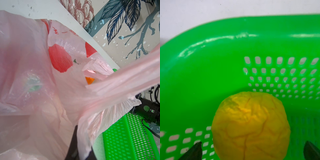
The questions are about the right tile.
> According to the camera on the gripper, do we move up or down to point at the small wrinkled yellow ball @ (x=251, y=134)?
up
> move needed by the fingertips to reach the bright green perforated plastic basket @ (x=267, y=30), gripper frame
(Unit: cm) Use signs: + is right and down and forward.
[+0.8, -8.5, +0.6]
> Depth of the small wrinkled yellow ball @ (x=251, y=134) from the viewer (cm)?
7.4
